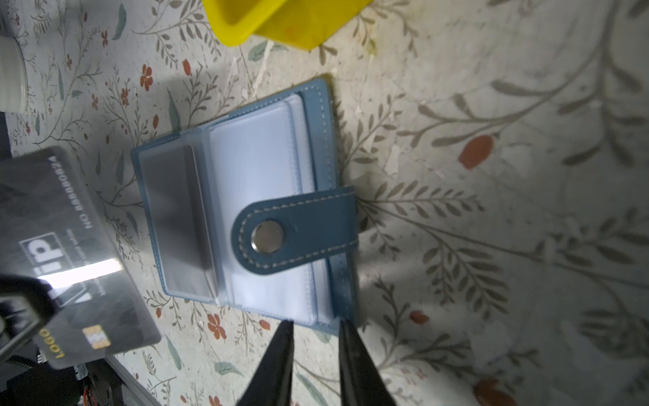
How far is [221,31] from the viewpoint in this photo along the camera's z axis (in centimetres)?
6.9

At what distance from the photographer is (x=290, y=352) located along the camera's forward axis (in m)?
0.085

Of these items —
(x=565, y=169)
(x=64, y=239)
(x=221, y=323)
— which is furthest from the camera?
(x=221, y=323)

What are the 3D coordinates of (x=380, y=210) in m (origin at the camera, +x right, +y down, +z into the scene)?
(0.022, 0.003, 0.096)

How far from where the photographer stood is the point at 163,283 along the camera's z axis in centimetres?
16.9

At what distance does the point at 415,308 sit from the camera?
0.095 meters

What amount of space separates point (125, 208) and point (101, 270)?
5.43 inches

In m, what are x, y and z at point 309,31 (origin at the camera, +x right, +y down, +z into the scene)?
(-0.006, -0.056, 0.082)

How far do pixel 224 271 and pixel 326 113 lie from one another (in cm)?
10.0

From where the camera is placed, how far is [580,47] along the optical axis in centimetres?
6.4

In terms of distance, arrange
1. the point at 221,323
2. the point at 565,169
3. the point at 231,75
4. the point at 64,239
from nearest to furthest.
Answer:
the point at 565,169 → the point at 64,239 → the point at 231,75 → the point at 221,323

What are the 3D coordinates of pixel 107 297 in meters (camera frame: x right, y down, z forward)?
(-0.094, 0.038, 0.101)

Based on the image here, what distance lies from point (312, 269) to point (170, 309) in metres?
0.153

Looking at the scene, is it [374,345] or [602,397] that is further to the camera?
[374,345]

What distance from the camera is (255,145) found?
0.111 meters

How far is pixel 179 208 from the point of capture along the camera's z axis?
14.4 centimetres

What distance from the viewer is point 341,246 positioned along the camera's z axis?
83 mm

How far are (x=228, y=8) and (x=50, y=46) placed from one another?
1.081ft

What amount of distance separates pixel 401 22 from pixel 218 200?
11.3 centimetres

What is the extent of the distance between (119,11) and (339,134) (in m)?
0.201

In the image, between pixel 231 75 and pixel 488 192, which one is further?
pixel 231 75

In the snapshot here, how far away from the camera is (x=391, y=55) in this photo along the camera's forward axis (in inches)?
3.37
